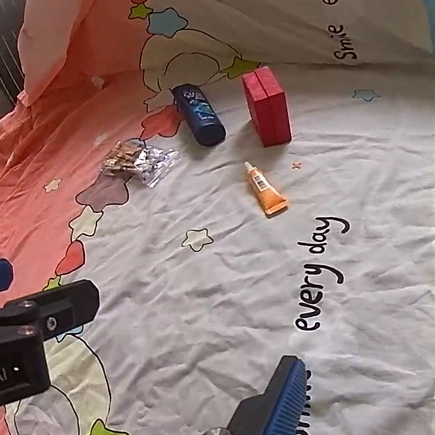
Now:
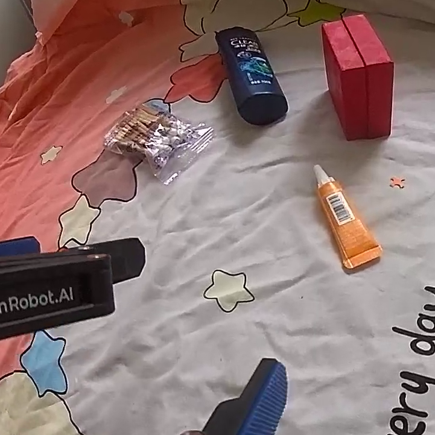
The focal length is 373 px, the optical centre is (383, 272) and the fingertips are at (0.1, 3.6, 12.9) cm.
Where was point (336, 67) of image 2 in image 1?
[251, 101]
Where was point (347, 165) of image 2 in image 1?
[265, 161]
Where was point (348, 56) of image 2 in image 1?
[258, 93]
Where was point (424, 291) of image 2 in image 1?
[315, 220]
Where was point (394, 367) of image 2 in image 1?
[300, 262]
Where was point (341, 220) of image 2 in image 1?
[262, 188]
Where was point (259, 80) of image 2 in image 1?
[206, 117]
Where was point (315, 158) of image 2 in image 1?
[245, 160]
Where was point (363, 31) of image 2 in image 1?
[266, 76]
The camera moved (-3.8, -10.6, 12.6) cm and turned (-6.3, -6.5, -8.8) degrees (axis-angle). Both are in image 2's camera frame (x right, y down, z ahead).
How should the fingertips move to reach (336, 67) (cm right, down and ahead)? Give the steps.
Same point in image 1: (251, 101)
Lens distortion: too large to triangulate
Depth: about 21.2 cm
Right of the camera: about -3.0 cm
Down from the camera: about -13.2 cm
Offset = (right, down, depth) - fingertips = (-3.0, -13.2, 21.2) - (0.1, 3.6, 12.9) = (-3.1, -16.8, 8.3) cm
Between the fingers? no
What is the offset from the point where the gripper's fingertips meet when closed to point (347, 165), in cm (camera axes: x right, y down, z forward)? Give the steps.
Same point in image 1: (265, 161)
Lens distortion: too large to triangulate
Depth: about 25.3 cm
Right of the camera: about -2.6 cm
Down from the camera: about -7.5 cm
Offset = (right, down, depth) - fingertips = (-2.6, -7.5, 25.3) - (0.1, 3.6, 12.9) = (-2.7, -11.1, 12.4) cm
Between the fingers? no
